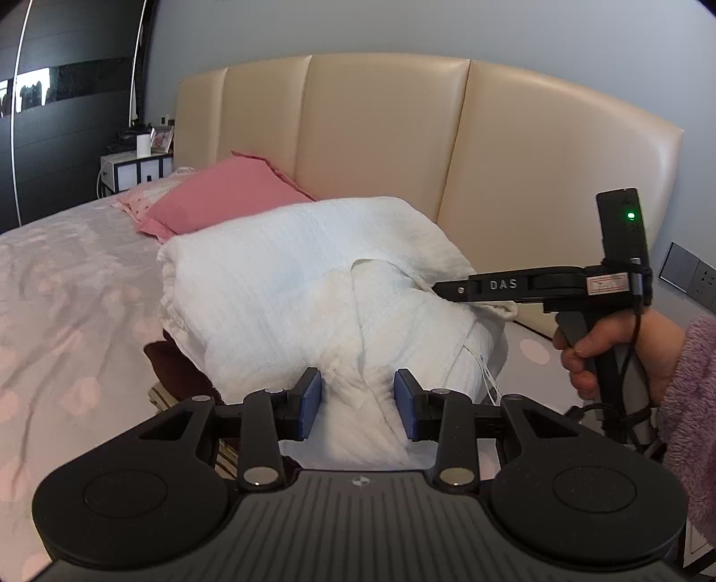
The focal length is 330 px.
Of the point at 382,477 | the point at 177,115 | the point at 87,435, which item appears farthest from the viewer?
the point at 177,115

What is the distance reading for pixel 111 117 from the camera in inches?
59.14

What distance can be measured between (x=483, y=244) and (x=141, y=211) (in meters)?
1.003

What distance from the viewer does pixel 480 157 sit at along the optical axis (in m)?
0.608

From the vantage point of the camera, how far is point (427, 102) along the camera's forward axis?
0.631 meters

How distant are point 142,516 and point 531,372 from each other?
628 mm

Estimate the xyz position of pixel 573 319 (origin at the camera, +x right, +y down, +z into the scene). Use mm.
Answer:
(147, 14, 197)

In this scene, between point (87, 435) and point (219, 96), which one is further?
point (219, 96)

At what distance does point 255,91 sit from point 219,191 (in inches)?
17.59

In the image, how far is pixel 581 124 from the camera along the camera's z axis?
45.2 centimetres

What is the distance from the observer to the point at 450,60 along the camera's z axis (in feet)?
1.864

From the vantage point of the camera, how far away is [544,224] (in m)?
0.572

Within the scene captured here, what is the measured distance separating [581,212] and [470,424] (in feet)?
2.015

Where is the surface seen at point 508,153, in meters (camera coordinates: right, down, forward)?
(0.293, -0.286, 0.568)

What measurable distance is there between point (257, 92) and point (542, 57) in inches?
33.57

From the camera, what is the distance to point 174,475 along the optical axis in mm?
54

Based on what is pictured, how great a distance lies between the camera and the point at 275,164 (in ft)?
3.146

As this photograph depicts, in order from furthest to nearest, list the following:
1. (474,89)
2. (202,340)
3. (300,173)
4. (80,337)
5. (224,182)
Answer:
(300,173)
(224,182)
(474,89)
(80,337)
(202,340)

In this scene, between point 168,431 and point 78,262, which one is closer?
point 168,431

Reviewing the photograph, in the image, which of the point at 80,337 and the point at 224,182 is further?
the point at 224,182

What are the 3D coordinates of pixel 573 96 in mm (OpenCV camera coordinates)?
(397, -376, 442)

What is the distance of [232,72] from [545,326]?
1282 mm

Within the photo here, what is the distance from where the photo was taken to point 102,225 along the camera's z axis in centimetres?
84.5
